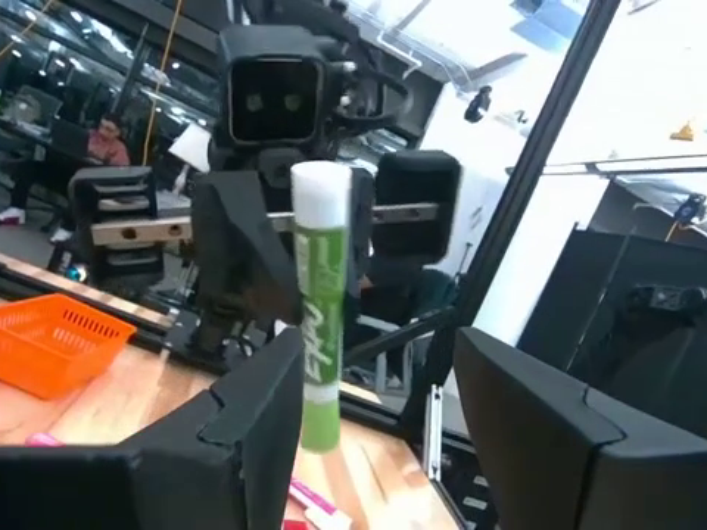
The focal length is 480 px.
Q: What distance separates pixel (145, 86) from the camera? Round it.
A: 3.9 meters
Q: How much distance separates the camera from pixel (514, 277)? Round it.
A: 3.8 meters
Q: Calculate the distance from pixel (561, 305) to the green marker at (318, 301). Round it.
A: 3.1 meters
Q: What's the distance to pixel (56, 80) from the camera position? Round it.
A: 3.7 meters
